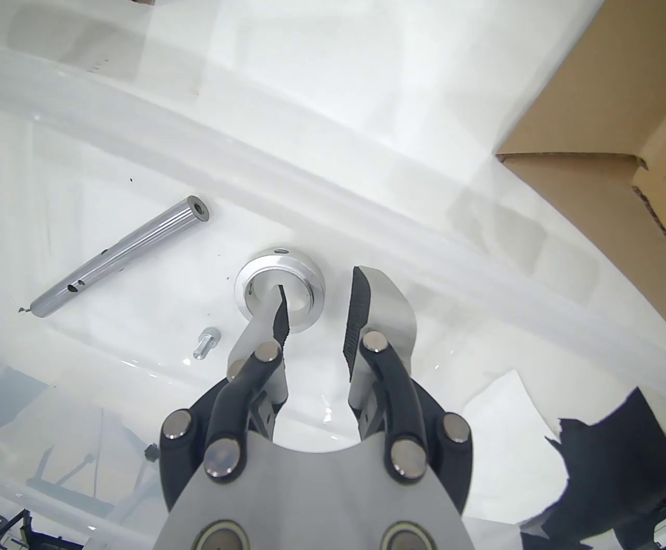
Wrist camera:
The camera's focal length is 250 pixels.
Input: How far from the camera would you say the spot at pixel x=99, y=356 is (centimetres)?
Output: I'd say 19.2 centimeters.
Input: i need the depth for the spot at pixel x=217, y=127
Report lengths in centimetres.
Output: It's about 11.9 centimeters away.
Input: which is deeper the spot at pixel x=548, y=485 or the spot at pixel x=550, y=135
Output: the spot at pixel x=548, y=485
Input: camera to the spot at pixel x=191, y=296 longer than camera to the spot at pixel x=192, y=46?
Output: yep
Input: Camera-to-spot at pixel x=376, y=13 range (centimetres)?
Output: Somewhere near 9.7 centimeters.
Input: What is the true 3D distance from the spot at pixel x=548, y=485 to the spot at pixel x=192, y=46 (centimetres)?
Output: Straight line: 45.0 centimeters.
